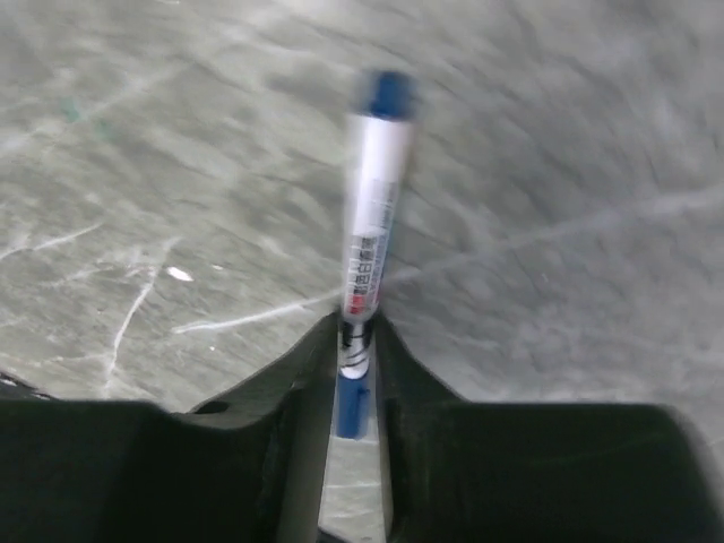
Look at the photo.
Can you see whether the spot at 494,272 or the spot at 535,17 is farther from the camera?
Answer:
the spot at 494,272
Now determine: the spot at 377,112 or the spot at 472,321, which is farther from the camera?
Answer:
the spot at 472,321
Camera-to-spot at 465,31 range? [inches]
Answer:
3.5 inches
Please tell me whether the spot at 699,39 or the spot at 509,389 is farther from the camera.
Answer:
the spot at 509,389
What distance separates the spot at 377,112 from the spot at 535,17? [inches]
Answer:
1.5 inches
If you stretched a string from the spot at 465,31 straight to the spot at 494,272, how long would it be? [inches]
Answer:
2.6 inches
